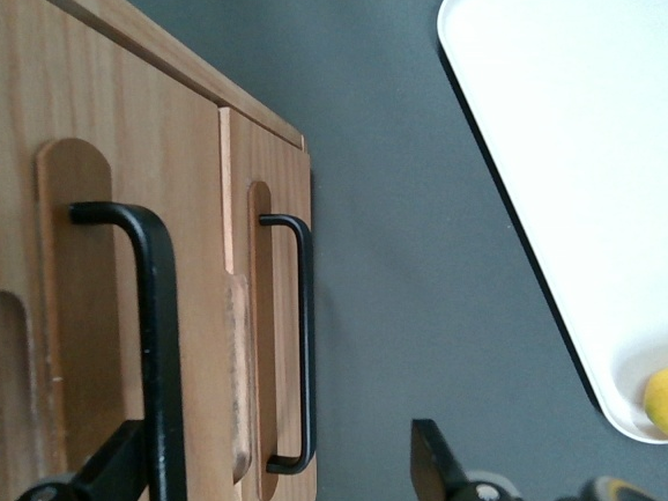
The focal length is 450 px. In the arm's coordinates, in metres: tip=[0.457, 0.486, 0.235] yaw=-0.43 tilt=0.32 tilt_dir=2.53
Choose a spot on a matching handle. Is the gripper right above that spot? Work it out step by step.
Matching handle: at (305, 344)
Spot straight below the gripper: (383, 313)
Error right in the image ~ -0.028 m
Error up in the image ~ 0.001 m
Image right, in the arm's axes = (cos(yaw), sin(yaw)) = (cos(-0.43), sin(-0.43)) = (0.909, -0.417)
Image up, in the arm's axes = (-sin(yaw), cos(yaw)) = (0.417, 0.909)
Move = error right * image right + error up * image up = -0.028 * (0.909, -0.417) + 0.001 * (0.417, 0.909) = (-0.025, 0.013) m
New position = tip + move = (0.457, 0.486) + (-0.025, 0.013) = (0.432, 0.499) m
Distance to move = sqrt((-0.025)**2 + 0.013**2) = 0.028 m
Lined up (within 0.02 m)? 0.028 >= 0.02, so no
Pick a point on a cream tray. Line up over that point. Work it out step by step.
Cream tray: at (553, 135)
Spot straight below the gripper: (383, 313)
Error right in the image ~ 0.133 m
Error up in the image ~ 0.144 m
Image right, in the arm's axes = (cos(yaw), sin(yaw)) = (cos(-0.43), sin(-0.43)) = (0.909, -0.417)
Image up, in the arm's axes = (-sin(yaw), cos(yaw)) = (0.417, 0.909)
Move = error right * image right + error up * image up = 0.133 * (0.909, -0.417) + 0.144 * (0.417, 0.909) = (0.181, 0.075) m
New position = tip + move = (0.457, 0.486) + (0.181, 0.075) = (0.638, 0.561) m
Distance to move = sqrt(0.181**2 + 0.075**2) = 0.196 m
Lined up before the move (within 0.02 m)? 0.196 >= 0.02, so no
